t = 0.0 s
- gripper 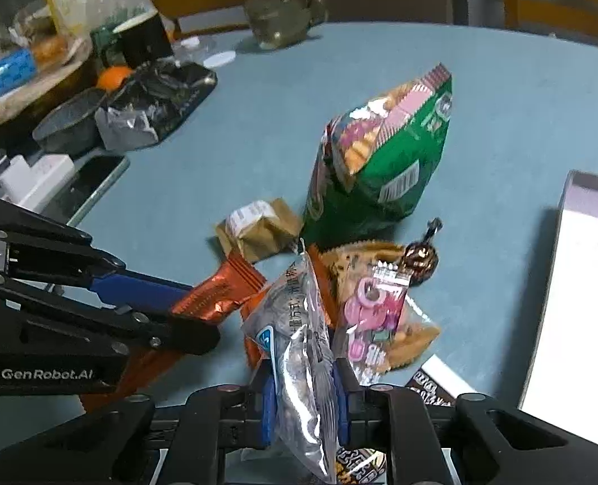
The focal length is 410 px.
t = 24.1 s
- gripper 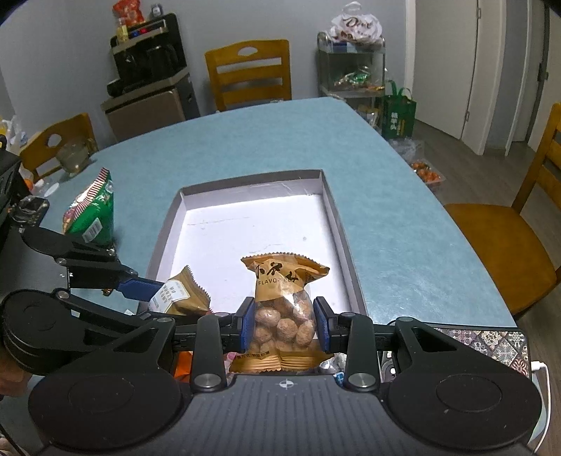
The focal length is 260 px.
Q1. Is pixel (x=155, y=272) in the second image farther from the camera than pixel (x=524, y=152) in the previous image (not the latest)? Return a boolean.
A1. False

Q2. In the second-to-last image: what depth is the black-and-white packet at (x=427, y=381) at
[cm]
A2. 20.8 centimeters.

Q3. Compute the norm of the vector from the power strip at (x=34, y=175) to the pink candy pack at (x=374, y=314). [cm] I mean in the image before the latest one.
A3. 48.0 centimeters.

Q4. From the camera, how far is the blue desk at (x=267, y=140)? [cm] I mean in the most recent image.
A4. 46.2 centimeters.

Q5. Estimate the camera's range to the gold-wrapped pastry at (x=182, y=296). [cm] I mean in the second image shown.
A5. 17.7 centimeters.

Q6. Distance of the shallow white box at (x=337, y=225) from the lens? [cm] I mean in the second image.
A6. 25.6 centimeters.

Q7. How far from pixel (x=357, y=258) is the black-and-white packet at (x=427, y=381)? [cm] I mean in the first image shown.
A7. 7.9 centimeters.

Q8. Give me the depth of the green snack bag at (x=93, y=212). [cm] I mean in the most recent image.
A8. 24.8 centimeters.

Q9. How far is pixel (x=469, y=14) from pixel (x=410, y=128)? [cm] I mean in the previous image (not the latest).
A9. 137.0 centimeters.

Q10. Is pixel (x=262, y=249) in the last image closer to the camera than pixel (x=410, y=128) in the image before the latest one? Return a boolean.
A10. False

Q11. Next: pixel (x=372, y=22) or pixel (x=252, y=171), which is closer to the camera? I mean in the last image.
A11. Pixel (x=252, y=171).

